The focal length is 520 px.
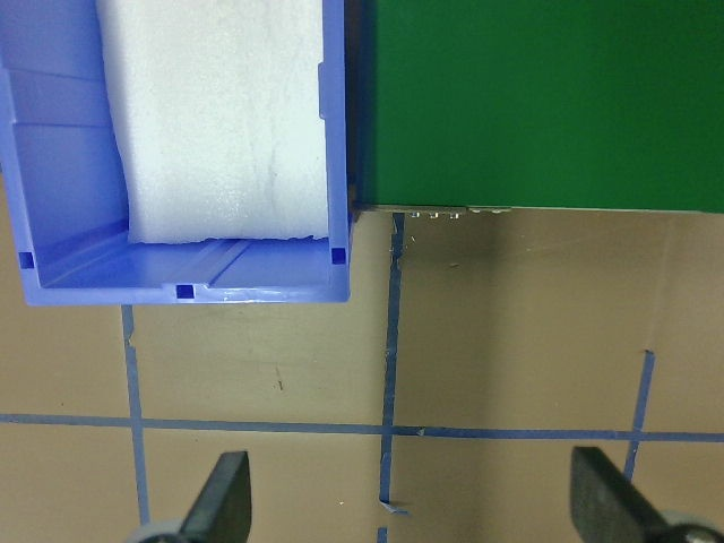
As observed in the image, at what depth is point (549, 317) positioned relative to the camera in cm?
47.5

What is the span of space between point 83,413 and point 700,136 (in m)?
0.568

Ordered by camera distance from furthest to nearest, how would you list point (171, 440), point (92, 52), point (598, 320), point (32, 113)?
point (171, 440), point (598, 320), point (92, 52), point (32, 113)

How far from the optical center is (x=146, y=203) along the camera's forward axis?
408mm

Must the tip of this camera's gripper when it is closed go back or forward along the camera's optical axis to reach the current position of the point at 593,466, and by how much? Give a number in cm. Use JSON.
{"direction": "back", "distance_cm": 3.0}

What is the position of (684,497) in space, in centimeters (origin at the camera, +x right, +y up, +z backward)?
(32.2, -22.5, -52.6)

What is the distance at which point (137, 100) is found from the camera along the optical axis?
0.388 m

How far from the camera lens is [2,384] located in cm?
49.2

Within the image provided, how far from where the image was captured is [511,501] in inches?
20.71

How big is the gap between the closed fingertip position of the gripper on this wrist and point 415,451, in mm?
371

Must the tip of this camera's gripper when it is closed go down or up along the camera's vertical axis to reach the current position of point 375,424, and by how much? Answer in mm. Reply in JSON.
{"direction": "down", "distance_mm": 88}

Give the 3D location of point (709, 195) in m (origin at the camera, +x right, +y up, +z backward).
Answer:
(0.244, 0.056, -0.370)

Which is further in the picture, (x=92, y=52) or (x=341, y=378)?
(x=341, y=378)

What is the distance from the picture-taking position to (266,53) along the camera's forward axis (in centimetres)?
38.2

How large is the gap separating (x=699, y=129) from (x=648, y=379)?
241 mm

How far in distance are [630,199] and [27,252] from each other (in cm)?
39.6

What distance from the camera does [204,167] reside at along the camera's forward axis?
403 mm

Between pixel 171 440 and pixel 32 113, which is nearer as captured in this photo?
pixel 32 113

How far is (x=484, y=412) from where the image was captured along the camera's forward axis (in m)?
0.500

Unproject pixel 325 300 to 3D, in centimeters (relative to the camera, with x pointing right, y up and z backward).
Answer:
(-2.4, -1.6, -32.2)

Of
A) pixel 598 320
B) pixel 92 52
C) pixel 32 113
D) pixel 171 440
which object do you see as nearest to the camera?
pixel 32 113

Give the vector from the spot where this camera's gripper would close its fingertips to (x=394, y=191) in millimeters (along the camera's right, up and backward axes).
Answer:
(8, 115, -208)

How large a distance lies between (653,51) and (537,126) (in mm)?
88

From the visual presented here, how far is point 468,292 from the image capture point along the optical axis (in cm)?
46.9

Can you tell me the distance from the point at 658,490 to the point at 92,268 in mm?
554

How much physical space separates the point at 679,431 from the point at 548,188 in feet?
1.012
